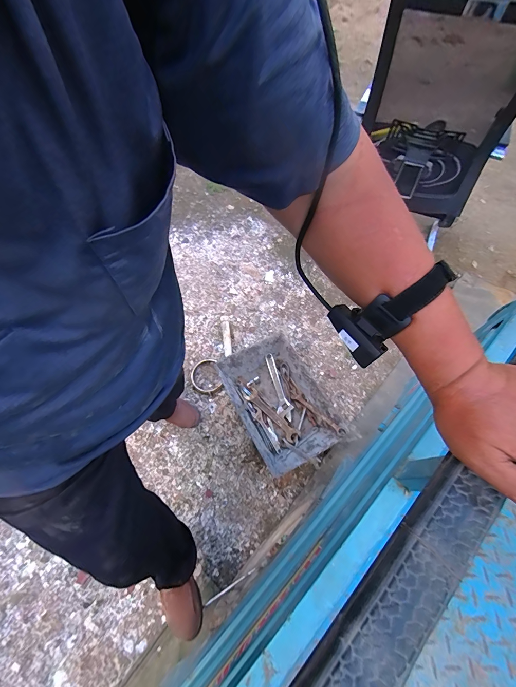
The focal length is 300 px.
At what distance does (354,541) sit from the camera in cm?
33.5

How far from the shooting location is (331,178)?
0.772ft

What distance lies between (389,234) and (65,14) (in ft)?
0.746

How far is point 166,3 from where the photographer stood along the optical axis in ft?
0.434

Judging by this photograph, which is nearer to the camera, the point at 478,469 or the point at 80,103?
the point at 80,103

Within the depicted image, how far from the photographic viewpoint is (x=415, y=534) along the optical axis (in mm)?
224

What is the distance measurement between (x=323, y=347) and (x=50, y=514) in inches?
42.96

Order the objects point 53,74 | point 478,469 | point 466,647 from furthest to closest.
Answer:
point 466,647, point 478,469, point 53,74

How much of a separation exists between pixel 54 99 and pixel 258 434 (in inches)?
42.68

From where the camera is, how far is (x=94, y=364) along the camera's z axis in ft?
0.833

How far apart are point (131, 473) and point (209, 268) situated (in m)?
1.196

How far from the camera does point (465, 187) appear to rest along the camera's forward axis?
107.3 cm

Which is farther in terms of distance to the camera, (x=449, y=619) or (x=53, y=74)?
(x=449, y=619)

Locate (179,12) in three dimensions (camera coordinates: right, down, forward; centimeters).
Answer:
(-3.6, -15.1, 13.6)

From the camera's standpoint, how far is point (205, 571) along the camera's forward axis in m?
0.946

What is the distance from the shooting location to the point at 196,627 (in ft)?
2.477

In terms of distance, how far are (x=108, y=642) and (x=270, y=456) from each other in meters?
0.682

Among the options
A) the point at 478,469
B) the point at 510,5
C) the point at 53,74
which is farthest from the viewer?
the point at 510,5

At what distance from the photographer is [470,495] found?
23.4 centimetres

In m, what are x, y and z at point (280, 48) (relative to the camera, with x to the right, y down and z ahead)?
(0.012, -0.162, 0.165)

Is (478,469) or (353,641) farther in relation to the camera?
(478,469)

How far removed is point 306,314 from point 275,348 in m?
0.267

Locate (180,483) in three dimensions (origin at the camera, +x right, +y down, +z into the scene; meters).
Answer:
(-0.277, 0.501, 1.074)
